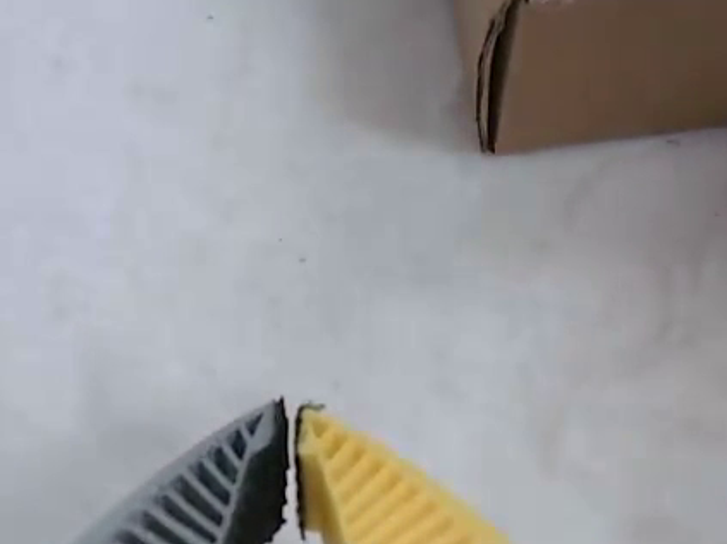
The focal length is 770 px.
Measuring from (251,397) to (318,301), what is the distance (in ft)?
0.087

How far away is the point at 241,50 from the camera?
0.675ft

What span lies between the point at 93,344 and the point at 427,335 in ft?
0.248

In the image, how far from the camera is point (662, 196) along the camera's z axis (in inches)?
7.11

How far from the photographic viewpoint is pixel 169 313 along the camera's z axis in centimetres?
17.7

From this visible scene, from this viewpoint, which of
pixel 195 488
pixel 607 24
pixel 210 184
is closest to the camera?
pixel 195 488

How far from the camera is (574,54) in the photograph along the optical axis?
0.508 ft

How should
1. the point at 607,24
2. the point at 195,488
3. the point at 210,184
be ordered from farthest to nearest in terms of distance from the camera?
the point at 210,184 → the point at 607,24 → the point at 195,488

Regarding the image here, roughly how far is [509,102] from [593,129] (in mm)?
26

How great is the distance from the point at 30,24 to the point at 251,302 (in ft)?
0.350

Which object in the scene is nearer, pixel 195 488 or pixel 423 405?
pixel 195 488

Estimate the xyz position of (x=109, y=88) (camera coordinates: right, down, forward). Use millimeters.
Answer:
(-67, -48, 204)

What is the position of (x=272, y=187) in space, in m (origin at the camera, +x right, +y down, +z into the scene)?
(-0.022, -0.020, 0.188)

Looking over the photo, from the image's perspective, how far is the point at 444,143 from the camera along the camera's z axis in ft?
0.624

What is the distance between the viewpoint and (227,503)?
103 millimetres

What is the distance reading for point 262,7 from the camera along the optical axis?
211mm

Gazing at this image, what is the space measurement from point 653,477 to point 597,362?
25 mm

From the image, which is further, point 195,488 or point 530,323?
point 530,323

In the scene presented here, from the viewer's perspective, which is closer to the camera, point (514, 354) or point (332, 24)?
point (514, 354)

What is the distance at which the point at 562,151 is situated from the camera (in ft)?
0.613

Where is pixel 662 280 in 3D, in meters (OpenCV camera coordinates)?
(0.066, 0.002, 0.172)

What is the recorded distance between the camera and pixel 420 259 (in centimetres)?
17.8

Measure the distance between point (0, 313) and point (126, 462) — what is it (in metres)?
0.049
